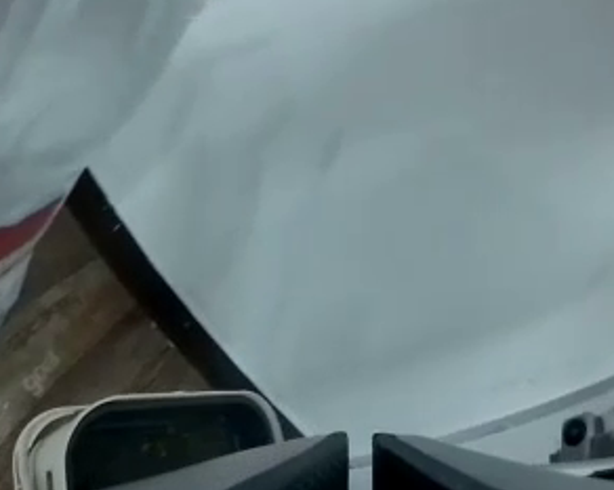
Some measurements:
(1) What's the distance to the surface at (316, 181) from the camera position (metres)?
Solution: Approximately 0.381m.
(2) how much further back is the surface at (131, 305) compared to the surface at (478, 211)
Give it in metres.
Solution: The surface at (131, 305) is 0.113m farther back.
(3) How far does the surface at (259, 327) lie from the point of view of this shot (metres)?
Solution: 0.469m, roughly.
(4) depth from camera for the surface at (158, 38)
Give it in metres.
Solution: Estimated at 0.349m.
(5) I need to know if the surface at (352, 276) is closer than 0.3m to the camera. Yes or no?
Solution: no
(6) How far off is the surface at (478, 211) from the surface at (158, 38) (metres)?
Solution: ~0.446m
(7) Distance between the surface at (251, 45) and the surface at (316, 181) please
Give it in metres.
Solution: The distance is about 0.175m.
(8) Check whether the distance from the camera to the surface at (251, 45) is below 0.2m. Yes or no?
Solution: no
